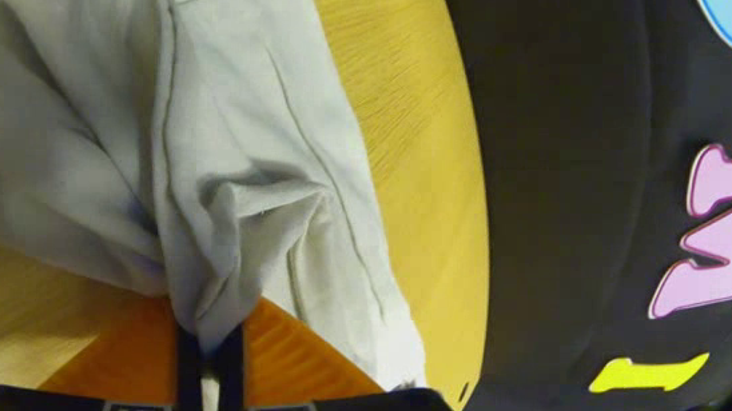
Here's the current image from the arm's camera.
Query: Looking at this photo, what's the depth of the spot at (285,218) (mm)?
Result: 164 mm
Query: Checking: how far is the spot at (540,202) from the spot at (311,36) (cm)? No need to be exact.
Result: 49 cm
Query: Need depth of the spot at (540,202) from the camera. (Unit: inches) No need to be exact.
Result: 23 in
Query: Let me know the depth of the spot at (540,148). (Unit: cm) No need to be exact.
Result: 54 cm
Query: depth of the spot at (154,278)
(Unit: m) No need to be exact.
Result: 0.12 m
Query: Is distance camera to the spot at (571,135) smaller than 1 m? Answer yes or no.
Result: yes
